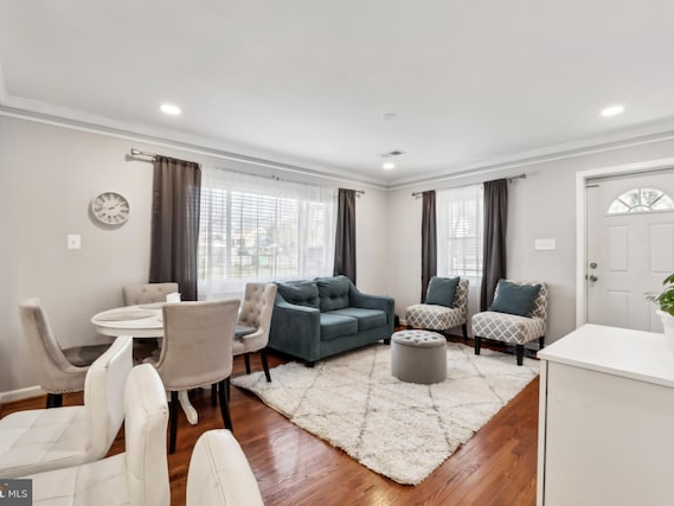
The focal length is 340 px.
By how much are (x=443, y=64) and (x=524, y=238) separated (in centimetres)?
288

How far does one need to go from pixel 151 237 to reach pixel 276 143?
173 centimetres

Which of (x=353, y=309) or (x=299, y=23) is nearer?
(x=299, y=23)

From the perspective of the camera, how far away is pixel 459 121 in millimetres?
3319

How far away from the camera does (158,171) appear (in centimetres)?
345

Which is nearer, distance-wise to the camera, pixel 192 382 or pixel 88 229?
pixel 192 382

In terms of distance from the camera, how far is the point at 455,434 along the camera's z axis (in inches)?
91.4

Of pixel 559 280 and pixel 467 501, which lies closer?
pixel 467 501

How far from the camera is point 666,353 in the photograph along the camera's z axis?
1.33 metres

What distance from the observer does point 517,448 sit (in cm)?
219

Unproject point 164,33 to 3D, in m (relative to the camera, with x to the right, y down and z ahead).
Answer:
(-1.03, -1.30, 1.98)

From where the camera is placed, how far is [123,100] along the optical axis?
2805 mm

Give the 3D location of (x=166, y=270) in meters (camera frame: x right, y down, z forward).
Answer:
(-1.77, 0.18, 3.45)

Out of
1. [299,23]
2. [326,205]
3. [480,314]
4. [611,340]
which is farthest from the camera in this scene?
[326,205]

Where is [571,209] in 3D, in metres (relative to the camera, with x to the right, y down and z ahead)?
(2.73, -0.51, 4.01)

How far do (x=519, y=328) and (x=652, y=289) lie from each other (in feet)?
4.42

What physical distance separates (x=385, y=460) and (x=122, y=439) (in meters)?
1.75

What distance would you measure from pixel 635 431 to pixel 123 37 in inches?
122

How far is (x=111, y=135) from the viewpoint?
3.22 meters

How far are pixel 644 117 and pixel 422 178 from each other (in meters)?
2.67

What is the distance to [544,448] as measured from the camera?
1.35m

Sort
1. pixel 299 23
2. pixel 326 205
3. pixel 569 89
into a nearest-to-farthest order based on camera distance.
pixel 299 23 → pixel 569 89 → pixel 326 205

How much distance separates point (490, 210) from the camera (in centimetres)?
458
